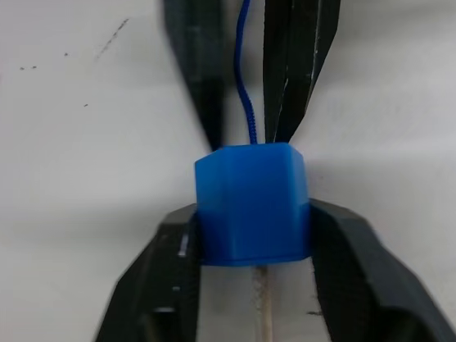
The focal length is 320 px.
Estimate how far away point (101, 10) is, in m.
0.11
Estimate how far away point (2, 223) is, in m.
0.10
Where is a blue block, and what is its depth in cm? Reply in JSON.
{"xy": [250, 187], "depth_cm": 8.1}
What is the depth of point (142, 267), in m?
0.07
